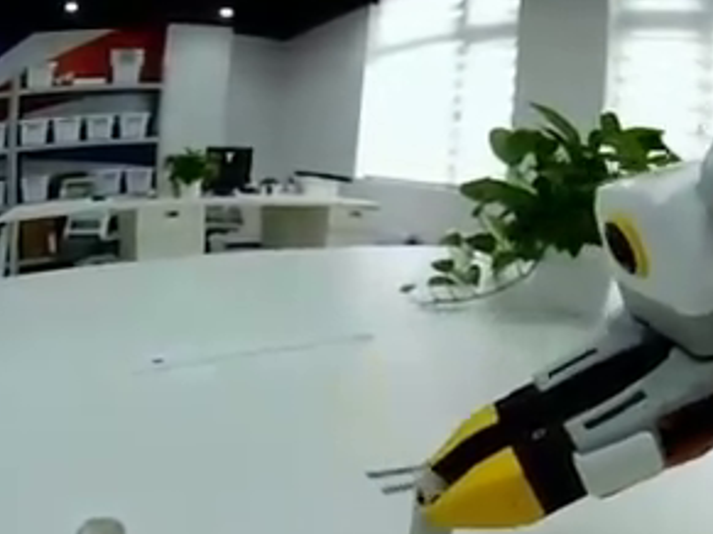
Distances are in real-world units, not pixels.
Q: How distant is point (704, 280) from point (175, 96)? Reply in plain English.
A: A straight line from point (175, 96) to point (704, 280) would be 5.68m long.
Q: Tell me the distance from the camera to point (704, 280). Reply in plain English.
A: Along the camera's viewing axis, point (704, 280) is 0.15m out.
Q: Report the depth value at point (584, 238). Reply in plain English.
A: Relative to the camera, point (584, 238) sits at a depth of 0.77m.
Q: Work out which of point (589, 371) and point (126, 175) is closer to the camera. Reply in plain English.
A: Comparing point (589, 371) and point (126, 175), the smaller distance from the camera belongs to point (589, 371).
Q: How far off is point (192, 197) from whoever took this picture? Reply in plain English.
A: The camera sees point (192, 197) at a depth of 3.30m.
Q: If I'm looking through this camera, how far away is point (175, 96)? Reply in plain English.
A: The range from the camera to point (175, 96) is 5.12m.
